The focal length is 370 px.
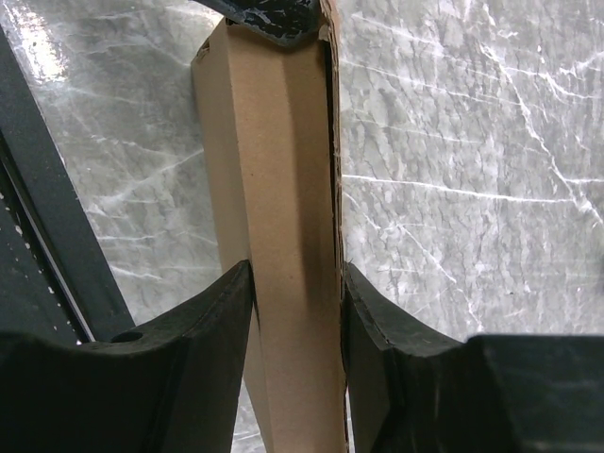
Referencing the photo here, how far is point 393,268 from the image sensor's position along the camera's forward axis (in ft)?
1.037

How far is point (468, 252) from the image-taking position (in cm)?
34.1

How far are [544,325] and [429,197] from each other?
9.40 inches

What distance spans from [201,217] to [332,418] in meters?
0.152

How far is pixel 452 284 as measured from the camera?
346 mm

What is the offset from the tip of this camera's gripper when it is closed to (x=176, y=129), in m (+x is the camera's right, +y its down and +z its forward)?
(-0.076, -0.076, 0.078)

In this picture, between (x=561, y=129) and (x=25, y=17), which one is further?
(x=561, y=129)

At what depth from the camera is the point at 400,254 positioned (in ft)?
1.030

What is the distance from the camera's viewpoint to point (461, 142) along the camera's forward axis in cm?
30.3

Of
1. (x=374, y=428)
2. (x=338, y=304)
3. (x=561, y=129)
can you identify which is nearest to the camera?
(x=374, y=428)

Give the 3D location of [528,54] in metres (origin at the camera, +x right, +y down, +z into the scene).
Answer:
(0.179, -0.139, 0.300)

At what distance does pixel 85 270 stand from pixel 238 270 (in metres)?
0.161

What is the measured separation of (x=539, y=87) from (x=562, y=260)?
0.617ft

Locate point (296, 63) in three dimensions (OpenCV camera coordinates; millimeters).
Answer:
(-4, -50, 115)

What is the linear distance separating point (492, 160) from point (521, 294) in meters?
0.158

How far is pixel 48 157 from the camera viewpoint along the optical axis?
21.1cm

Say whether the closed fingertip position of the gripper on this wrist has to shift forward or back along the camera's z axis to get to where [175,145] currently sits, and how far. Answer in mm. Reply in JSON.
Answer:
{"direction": "forward", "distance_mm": 80}

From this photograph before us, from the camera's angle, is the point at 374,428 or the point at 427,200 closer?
the point at 374,428

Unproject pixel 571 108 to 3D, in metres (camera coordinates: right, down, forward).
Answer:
(0.238, -0.105, 0.333)

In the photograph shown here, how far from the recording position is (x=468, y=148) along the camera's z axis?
0.307 metres

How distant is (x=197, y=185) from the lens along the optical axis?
24.1cm

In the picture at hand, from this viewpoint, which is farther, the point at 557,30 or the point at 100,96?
the point at 557,30

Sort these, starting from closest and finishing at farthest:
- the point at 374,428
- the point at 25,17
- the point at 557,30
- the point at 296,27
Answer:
the point at 374,428, the point at 296,27, the point at 25,17, the point at 557,30

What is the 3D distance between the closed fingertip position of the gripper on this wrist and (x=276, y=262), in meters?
0.019

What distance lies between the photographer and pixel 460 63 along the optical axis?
28.1 cm

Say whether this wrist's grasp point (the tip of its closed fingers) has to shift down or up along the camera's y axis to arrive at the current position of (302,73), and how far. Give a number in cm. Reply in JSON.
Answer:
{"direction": "up", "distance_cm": 6.6}

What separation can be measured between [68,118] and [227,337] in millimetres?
181
